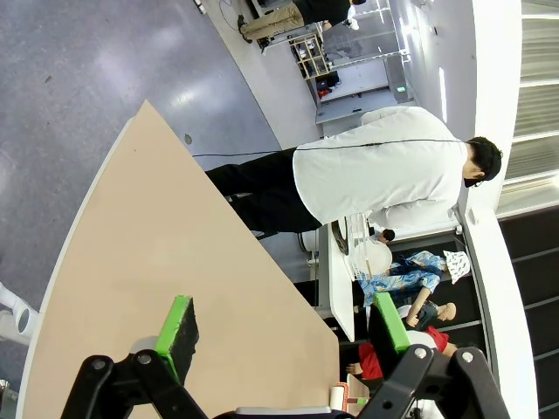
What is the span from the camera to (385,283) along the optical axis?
7.204ft

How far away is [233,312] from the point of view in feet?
1.678

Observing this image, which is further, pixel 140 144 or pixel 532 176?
pixel 532 176

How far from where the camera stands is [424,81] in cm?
475.6

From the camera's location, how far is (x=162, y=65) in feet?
5.745

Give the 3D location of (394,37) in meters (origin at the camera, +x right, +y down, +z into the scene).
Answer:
(2.150, -3.305, 5.000)

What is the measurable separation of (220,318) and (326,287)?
1.019 meters

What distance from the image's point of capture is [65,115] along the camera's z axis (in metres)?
1.051

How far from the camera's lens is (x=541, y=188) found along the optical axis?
13.290ft

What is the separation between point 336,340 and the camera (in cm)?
119.6

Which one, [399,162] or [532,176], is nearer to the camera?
[399,162]

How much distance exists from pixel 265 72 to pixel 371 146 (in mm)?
3011

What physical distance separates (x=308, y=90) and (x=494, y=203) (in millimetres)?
4239

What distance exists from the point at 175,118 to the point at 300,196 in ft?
3.465

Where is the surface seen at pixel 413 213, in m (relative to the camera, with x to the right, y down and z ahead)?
(0.554, -0.005, 1.226)

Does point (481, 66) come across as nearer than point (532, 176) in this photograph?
Yes

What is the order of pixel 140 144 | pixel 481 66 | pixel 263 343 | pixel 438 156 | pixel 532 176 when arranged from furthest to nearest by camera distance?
pixel 532 176, pixel 481 66, pixel 438 156, pixel 263 343, pixel 140 144

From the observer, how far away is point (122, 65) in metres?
1.410

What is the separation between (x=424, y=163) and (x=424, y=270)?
1.337 m

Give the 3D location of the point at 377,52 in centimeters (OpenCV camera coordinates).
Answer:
(188.6, -308.5, 531.4)

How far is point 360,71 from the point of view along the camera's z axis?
5695 mm

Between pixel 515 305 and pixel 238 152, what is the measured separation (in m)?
4.501

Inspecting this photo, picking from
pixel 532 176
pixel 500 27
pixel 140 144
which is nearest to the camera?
pixel 140 144
